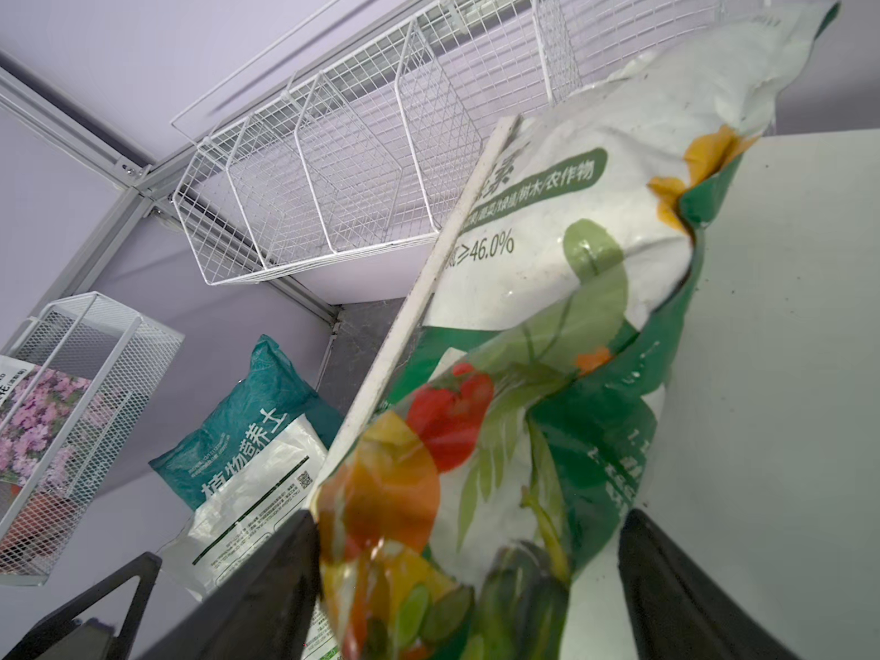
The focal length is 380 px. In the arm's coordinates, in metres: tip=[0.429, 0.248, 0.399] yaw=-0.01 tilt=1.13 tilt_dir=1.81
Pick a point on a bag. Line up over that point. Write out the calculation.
Bag: pixel (270, 397)
Going straight down, the gripper lands at: (467, 534)
Offset right in the image ≈ -0.342 m
Offset up in the image ≈ 0.165 m
Image right, in the arm's axes = (cos(yaw), sin(yaw)) = (cos(-0.01), sin(-0.01)) = (1.000, -0.010)
Image up, in the arm's axes = (-sin(yaw), cos(yaw)) = (0.010, 1.000)
Move = offset right · image right + offset up · image up = -0.342 · (1.000, -0.010) + 0.165 · (0.010, 1.000) = (-0.340, 0.168) m
Target = tip + move = (0.429, 0.248) + (-0.340, 0.168) = (0.089, 0.416) m
Distance to move = √((-0.340)² + 0.168²) = 0.379 m
Already lined up (within 0.02 m)? 0.379 ≥ 0.02, so no
